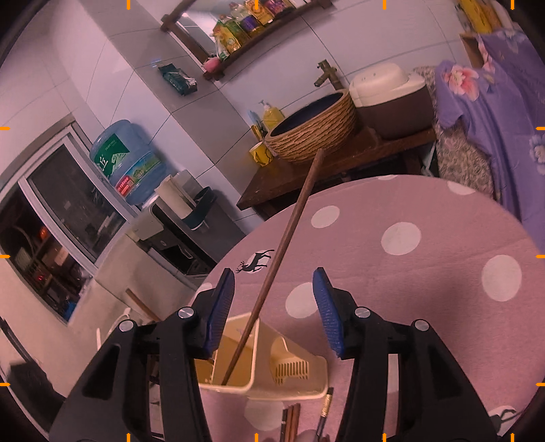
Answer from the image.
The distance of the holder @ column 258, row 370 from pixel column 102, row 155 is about 95.5 cm.
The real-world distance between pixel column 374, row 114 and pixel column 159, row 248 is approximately 105.7 cm.
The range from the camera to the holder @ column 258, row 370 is 12.5 cm.
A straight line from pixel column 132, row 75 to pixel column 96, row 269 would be 91.4 cm long.
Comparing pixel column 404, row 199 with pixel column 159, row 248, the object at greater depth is pixel column 159, row 248.
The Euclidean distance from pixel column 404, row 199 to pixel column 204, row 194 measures 72.9 cm.
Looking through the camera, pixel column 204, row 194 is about 83.5 cm away.
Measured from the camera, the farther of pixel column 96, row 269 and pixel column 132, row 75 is pixel column 96, row 269.
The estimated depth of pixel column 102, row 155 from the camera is 63.5 cm.
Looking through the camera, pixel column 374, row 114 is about 45.4 cm away.
